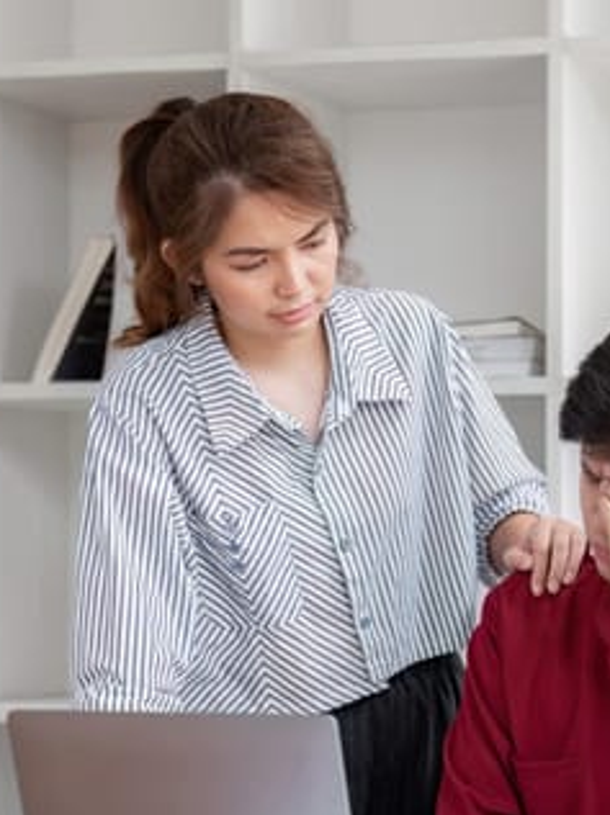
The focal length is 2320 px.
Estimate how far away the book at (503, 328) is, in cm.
320.1
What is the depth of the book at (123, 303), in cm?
341.6
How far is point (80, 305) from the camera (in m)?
3.441
